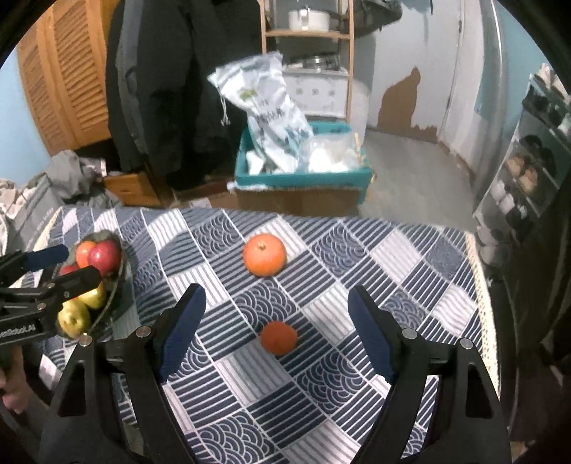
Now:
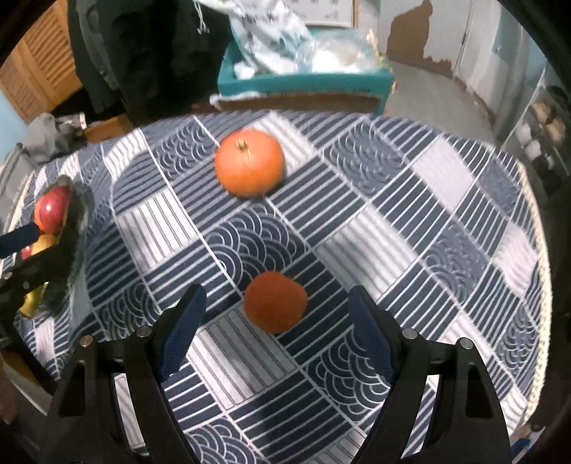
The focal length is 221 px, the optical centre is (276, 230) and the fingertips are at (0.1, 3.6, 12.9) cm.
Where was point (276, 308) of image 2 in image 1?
[280, 340]
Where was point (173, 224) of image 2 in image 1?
[211, 288]
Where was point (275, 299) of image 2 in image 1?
[280, 335]
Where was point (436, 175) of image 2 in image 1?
[389, 258]
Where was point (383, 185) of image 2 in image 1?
[348, 269]
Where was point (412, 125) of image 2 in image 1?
[375, 223]
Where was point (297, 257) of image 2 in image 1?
[291, 314]
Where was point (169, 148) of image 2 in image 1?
[205, 232]
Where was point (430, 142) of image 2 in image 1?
[386, 235]
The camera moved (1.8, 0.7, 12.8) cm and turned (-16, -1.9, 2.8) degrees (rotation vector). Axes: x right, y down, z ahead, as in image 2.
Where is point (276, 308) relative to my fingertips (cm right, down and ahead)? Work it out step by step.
In image 1: (280, 340)
Lens distortion: too large to triangulate
Estimated depth ~ 13.9 cm
Right of the camera ~ 0.0 cm
Down from the camera ~ 5.1 cm
Offset = (right, down, depth) - fingertips = (0.0, 5.1, 13.9) - (0.1, 3.6, 12.9) = (-0.1, 1.5, 1.0) cm
Between the fingers? maybe
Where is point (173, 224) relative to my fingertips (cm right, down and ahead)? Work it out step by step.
In image 1: (211, 288)
Lens distortion: too large to triangulate
Estimated depth ~ 20.5 cm
Right of the camera ~ -10.4 cm
Down from the camera ~ -0.7 cm
Offset = (right, down, depth) - fingertips = (-10.4, -0.7, 20.5) - (0.1, 3.6, 12.9) = (-10.5, -4.3, 7.6) cm
Between the fingers? no
